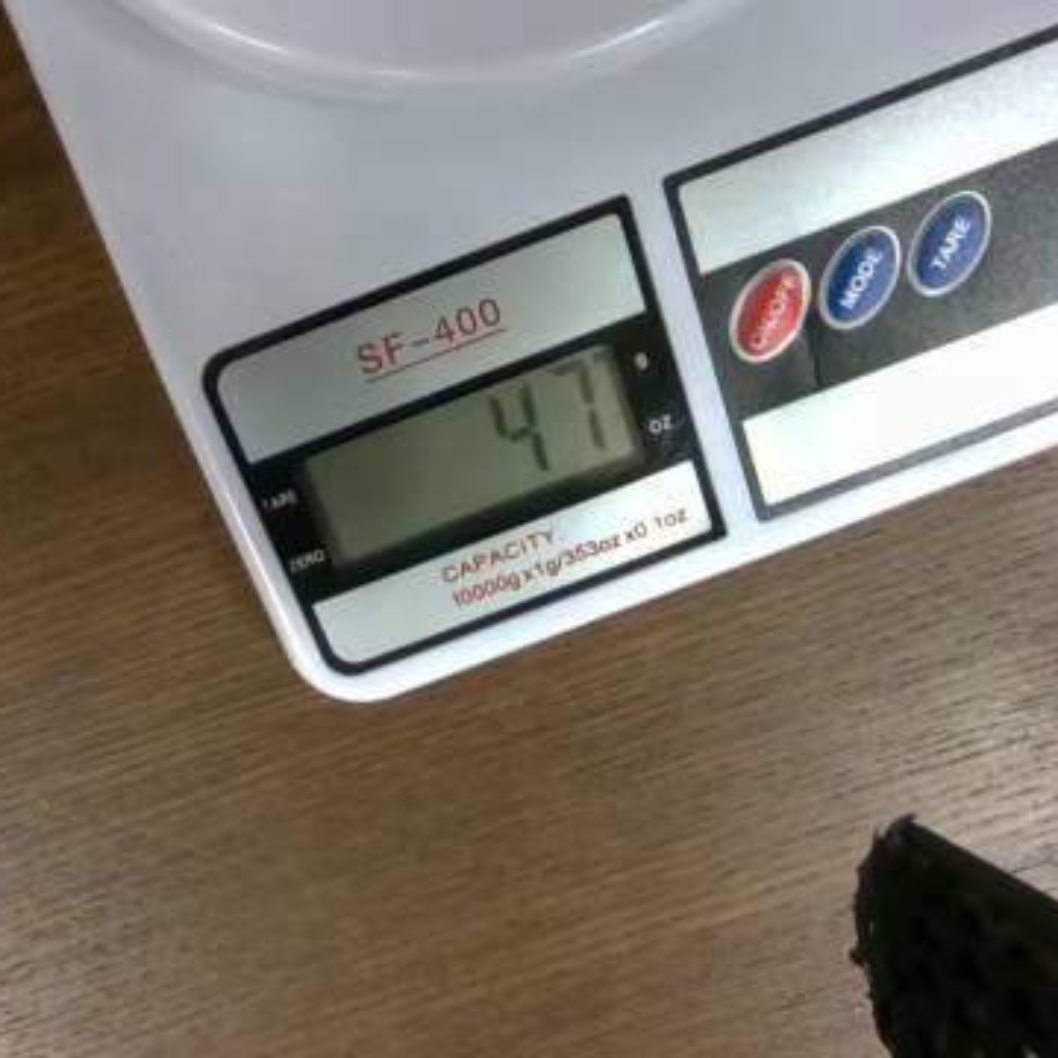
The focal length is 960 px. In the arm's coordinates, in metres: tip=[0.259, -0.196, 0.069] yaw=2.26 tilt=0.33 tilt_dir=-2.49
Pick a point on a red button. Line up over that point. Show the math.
Red button: pixel (771, 307)
Going straight down, the gripper lands at: (419, 686)
Error right in the image ≈ 0.054 m
Error up in the image ≈ 0.062 m
Image right, in the arm's axes = (cos(yaw), sin(yaw)) = (cos(2.26), sin(2.26)) = (-0.636, 0.772)
Image up, in the arm's axes = (-sin(yaw), cos(yaw)) = (-0.772, -0.636)
Move = error right × image right + error up × image up = 0.054 × (-0.636, 0.772) + 0.062 × (-0.772, -0.636) = (-0.082, 0.002) m
Target = tip + move = (0.259, -0.196) + (-0.082, 0.002) = (0.177, -0.194) m
Distance to move = √((-0.082)² + 0.002²) = 0.082 m
Lined up before moving (within 0.02 m)? 0.082 ≥ 0.02, so no
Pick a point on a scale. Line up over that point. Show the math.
Scale: pixel (621, 280)
Going straight down, the gripper lands at: (419, 686)
Error right in the image ≈ 0.029 m
Error up in the image ≈ 0.065 m
Image right, in the arm's axes = (cos(yaw), sin(yaw)) = (cos(2.26), sin(2.26)) = (-0.636, 0.772)
Image up, in the arm's axes = (-sin(yaw), cos(yaw)) = (-0.772, -0.636)
Move = error right × image right + error up × image up = 0.029 × (-0.636, 0.772) + 0.065 × (-0.772, -0.636) = (-0.069, -0.019) m
Target = tip + move = (0.259, -0.196) + (-0.069, -0.019) = (0.190, -0.215) m
Distance to move = √((-0.069)² + (-0.019)²) = 0.072 m
Lined up before moving (within 0.02 m)? 0.072 ≥ 0.02, so no
